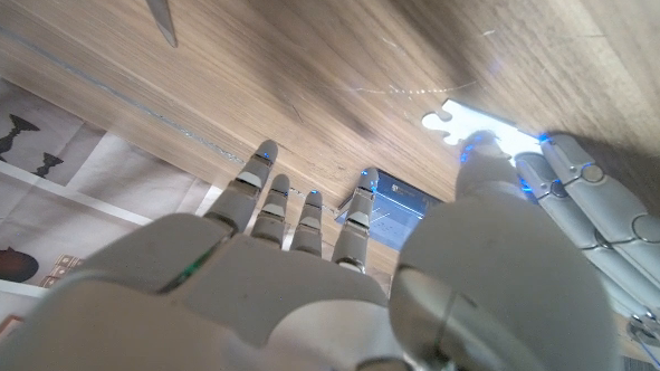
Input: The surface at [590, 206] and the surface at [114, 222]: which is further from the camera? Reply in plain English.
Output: The surface at [114, 222] is the more distant one.
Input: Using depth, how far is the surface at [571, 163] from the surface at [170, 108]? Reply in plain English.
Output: Around 15.2 in.
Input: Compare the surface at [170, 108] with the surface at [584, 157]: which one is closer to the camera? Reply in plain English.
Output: The closer one is the surface at [584, 157].
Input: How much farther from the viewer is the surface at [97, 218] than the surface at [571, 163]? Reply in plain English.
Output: Roughly 15.3 in.
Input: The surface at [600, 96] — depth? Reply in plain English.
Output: It's 4.5 in away.
